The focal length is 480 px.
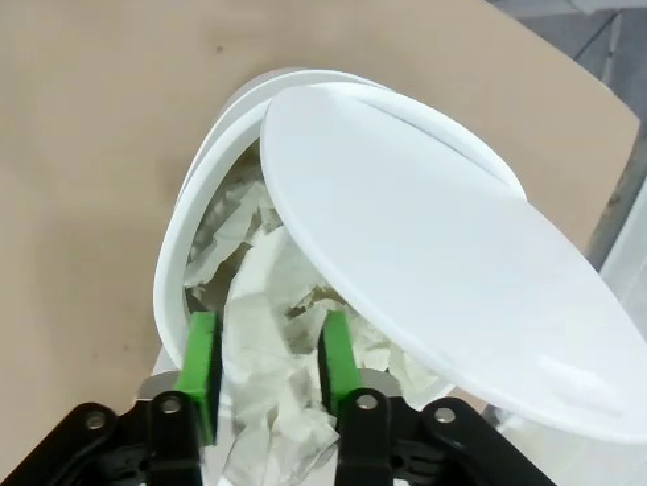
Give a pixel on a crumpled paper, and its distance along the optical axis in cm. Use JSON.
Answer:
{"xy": [272, 299], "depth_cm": 14.9}

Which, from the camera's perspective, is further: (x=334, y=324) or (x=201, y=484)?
(x=334, y=324)

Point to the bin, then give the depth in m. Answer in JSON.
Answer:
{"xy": [172, 262], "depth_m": 0.154}

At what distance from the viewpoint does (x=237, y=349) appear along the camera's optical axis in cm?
13.5

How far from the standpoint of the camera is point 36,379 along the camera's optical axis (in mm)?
315

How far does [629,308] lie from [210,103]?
4.641 feet

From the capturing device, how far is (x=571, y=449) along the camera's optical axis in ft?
4.129

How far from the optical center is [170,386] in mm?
116

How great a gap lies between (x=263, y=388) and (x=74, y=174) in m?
0.208

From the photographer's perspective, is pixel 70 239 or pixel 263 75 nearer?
pixel 263 75

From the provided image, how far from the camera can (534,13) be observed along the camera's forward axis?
84.8 centimetres

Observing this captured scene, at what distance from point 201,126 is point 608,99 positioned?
0.286 metres

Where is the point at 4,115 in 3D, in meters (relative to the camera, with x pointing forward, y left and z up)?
(0.241, 0.194, 0.077)

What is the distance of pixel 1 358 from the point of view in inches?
11.95

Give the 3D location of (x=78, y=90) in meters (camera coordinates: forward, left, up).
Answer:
(0.246, 0.142, 0.088)

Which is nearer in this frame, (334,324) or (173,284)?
(334,324)

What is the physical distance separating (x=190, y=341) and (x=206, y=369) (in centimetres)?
1.4

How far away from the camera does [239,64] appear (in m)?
0.257

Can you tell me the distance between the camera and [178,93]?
25.7cm
